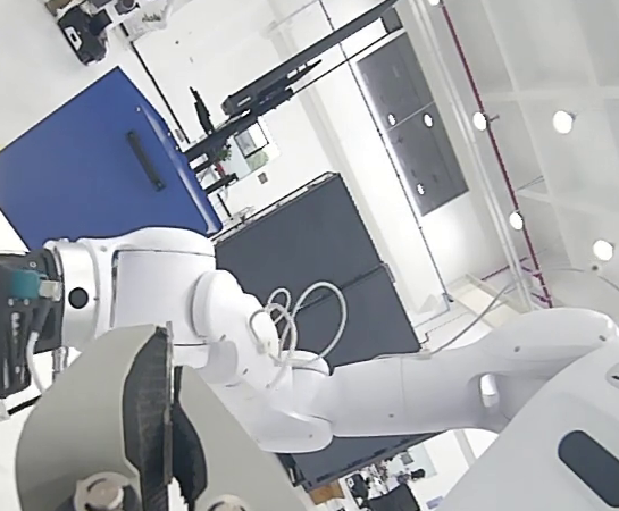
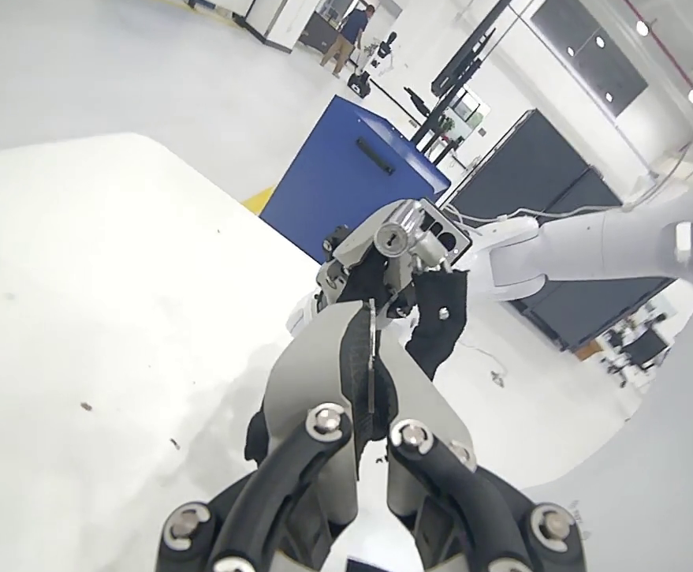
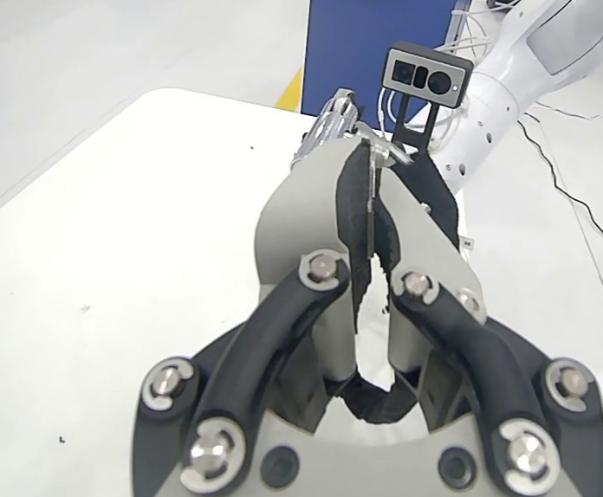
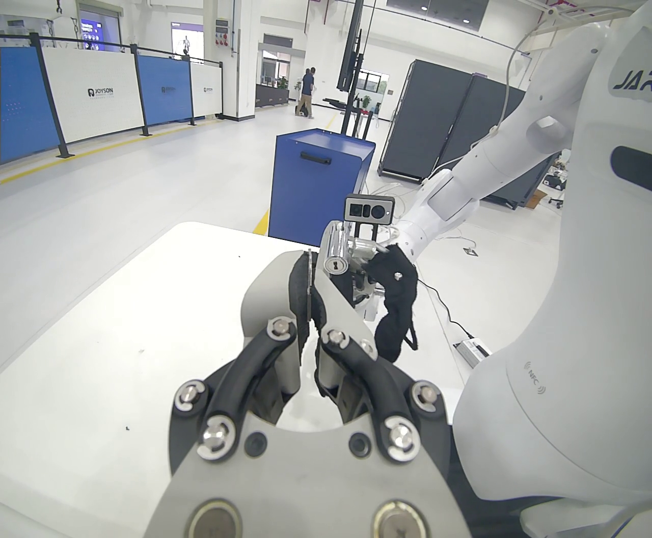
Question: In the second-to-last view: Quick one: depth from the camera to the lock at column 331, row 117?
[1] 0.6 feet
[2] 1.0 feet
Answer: [1] 0.6 feet

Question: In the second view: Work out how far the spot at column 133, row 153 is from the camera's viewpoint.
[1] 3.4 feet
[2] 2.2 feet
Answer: [2] 2.2 feet

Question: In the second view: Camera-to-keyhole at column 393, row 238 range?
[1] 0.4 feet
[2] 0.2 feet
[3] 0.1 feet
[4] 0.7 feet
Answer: [4] 0.7 feet

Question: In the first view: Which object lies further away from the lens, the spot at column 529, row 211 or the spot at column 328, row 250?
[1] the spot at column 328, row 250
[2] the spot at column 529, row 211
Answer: [2] the spot at column 529, row 211

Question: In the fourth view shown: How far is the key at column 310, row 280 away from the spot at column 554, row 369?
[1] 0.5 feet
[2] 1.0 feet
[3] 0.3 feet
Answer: [2] 1.0 feet

